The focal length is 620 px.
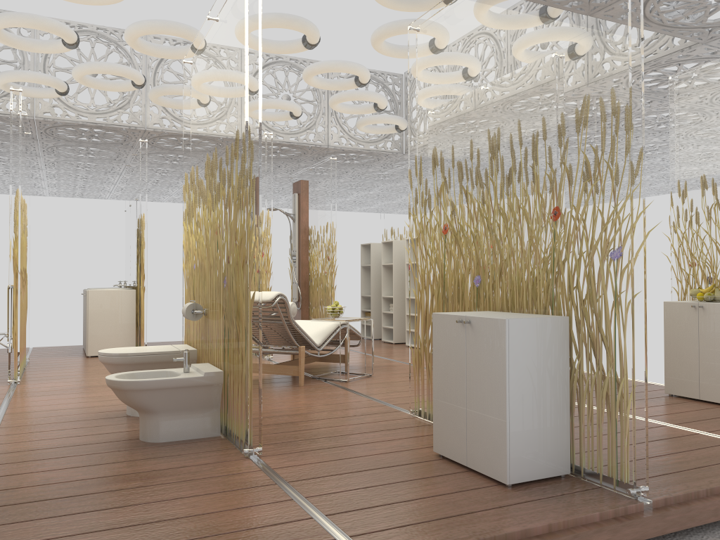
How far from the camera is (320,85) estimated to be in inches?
266

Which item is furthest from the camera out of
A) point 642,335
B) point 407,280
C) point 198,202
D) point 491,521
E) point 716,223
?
point 407,280

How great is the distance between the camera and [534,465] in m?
2.73

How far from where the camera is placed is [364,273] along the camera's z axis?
385 inches

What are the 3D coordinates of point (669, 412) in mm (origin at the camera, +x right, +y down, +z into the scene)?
(2087, 962, 4211)

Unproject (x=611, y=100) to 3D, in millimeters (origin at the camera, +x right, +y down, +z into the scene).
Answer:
(1062, -718, 2635)

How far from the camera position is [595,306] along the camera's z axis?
270 centimetres

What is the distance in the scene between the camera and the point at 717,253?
4.84 meters

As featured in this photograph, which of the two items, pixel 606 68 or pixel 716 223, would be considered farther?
pixel 716 223

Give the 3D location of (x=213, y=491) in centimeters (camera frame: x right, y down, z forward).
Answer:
(-62, 94, 264)

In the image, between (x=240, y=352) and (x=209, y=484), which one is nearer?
(x=209, y=484)

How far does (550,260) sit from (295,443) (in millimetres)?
1678

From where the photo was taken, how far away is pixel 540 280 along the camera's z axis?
3019 millimetres

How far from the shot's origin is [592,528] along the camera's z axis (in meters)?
2.32

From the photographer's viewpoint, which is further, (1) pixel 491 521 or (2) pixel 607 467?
(2) pixel 607 467

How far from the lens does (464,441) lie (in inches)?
116

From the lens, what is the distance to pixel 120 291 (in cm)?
753

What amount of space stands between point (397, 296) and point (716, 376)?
4835mm

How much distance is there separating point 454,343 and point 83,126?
636 cm

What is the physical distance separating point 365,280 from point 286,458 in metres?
6.71

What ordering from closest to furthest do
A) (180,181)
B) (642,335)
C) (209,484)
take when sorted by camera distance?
(642,335) → (209,484) → (180,181)

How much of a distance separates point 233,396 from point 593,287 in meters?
1.91

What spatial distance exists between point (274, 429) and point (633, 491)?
203 centimetres
